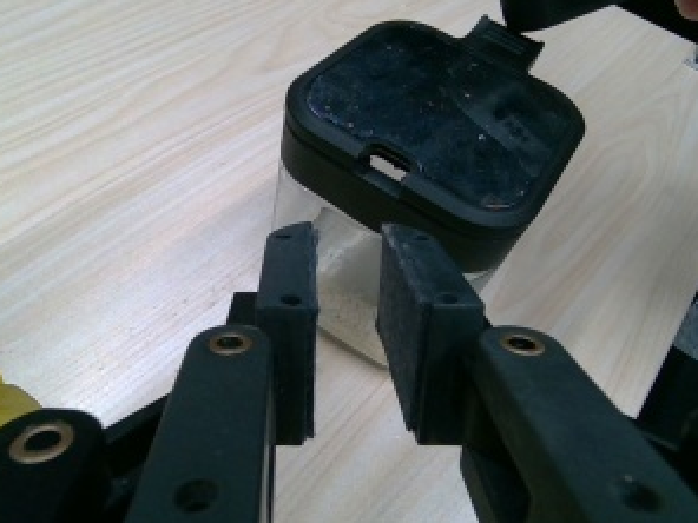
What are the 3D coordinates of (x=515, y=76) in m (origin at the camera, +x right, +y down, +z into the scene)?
(0.051, -0.057, 0.162)

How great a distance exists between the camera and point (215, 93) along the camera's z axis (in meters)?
0.27

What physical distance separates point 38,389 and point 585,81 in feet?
1.18

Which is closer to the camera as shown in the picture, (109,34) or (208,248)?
(208,248)

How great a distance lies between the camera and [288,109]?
13.2 cm

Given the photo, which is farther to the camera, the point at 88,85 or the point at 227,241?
the point at 88,85

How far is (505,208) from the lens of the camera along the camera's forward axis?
0.13 m

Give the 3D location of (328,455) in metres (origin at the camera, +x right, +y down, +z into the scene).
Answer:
(-0.007, 0.065, 0.170)

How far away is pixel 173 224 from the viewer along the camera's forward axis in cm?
21.2

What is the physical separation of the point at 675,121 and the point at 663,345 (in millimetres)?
184

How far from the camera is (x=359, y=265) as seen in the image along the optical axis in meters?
0.15

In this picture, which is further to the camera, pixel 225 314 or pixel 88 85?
pixel 88 85

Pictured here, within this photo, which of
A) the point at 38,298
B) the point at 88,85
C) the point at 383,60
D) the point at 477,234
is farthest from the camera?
the point at 88,85

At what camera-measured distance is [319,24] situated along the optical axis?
0.33 m

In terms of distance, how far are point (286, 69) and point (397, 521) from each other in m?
0.24

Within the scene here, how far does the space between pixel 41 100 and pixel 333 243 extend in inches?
7.42

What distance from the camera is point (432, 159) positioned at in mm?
131

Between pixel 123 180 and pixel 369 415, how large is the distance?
0.478 feet

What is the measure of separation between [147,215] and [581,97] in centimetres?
27.7

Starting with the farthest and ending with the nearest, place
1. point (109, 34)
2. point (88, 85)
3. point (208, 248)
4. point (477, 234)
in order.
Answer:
point (109, 34) → point (88, 85) → point (208, 248) → point (477, 234)

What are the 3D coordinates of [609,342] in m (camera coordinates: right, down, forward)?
(0.110, 0.035, 0.223)

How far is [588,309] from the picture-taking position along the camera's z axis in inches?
9.14

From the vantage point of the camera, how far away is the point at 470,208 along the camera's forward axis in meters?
0.12
